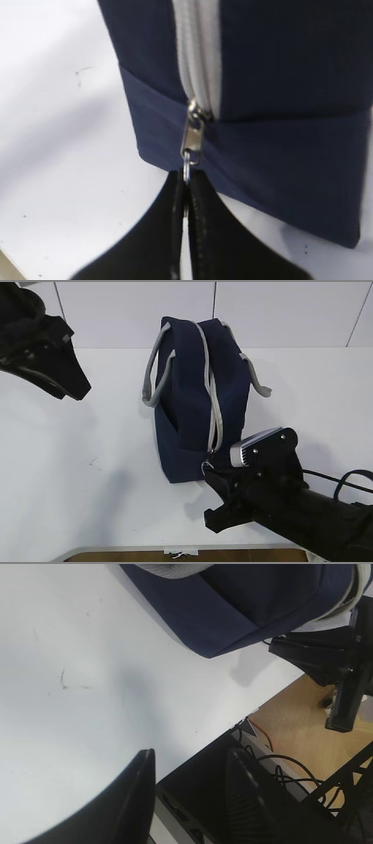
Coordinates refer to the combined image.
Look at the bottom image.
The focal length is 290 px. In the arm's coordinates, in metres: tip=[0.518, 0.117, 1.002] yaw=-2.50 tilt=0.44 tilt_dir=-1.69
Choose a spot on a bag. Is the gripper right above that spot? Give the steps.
Bag: pixel (251, 605)
Where the gripper would land: (130, 715)
Error right in the picture ≈ 0.072 m
Error up in the picture ≈ 0.097 m
Picture right, in the arm's axes = (cos(yaw), sin(yaw)) = (cos(-2.50), sin(-2.50)) = (-0.801, -0.598)
Picture up, in the arm's axes = (-sin(yaw), cos(yaw)) = (0.598, -0.801)
Move = error right × picture right + error up × picture up = 0.072 × (-0.801, -0.598) + 0.097 × (0.598, -0.801) = (0.000, -0.121) m
Target = tip + move = (0.518, 0.117) + (0.000, -0.121) = (0.518, -0.004) m
Length of the move = √(0.000² + (-0.121)²) = 0.121 m
Lined up (within 0.02 m)? 0.121 ≥ 0.02, so no
